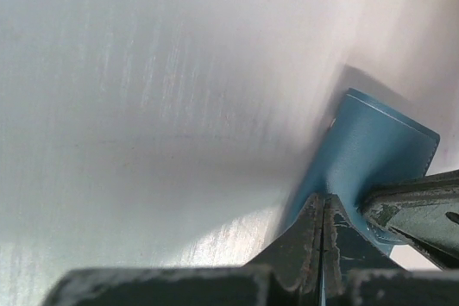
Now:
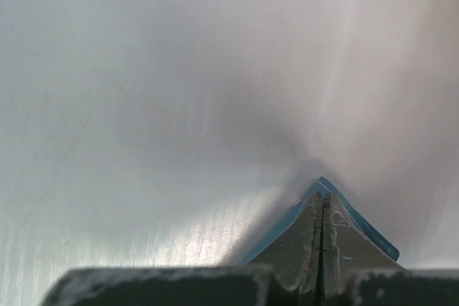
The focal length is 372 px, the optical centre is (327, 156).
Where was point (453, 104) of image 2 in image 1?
[440, 80]
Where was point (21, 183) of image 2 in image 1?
out of view
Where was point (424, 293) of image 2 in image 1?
on the gripper
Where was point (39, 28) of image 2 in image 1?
out of view
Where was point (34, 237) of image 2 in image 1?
out of view
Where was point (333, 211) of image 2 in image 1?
on the gripper
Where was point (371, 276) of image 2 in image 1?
on the gripper
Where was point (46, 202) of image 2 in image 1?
out of view
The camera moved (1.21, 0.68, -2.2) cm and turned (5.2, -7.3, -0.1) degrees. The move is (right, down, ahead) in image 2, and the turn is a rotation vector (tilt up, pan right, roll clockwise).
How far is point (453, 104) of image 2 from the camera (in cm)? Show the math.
Same point in image 1: (440, 80)
Lens distortion: small
With the camera's turn undone = (440, 80) rotated by (-5.2, 7.3, 0.1) degrees = (492, 112)
Shift in x = 492 - 453 = 39 px
Pixels from centre = 492 - 327 = 165 px
Depth = (focal length · move right - pixels from centre · move ahead) / shift = (372 · 1.21 - 165 · (-2.2)) / 39 = (450.12 - (-363)) / 39 = 813.12 / 39 = 20.8 cm
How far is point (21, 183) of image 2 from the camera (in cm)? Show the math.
Same point in image 1: out of view, so can't triangulate
Depth by eye ≈ 10.7 cm
